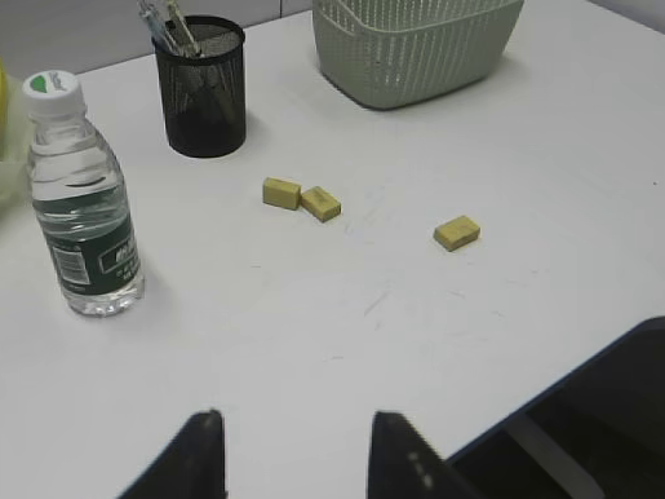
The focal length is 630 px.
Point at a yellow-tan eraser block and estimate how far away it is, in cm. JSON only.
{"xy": [460, 232], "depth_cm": 51.7}
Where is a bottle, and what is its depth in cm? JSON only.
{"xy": [79, 190], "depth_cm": 38.3}
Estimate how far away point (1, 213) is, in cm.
53.9
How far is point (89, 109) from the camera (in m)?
0.655
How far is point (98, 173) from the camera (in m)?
0.386
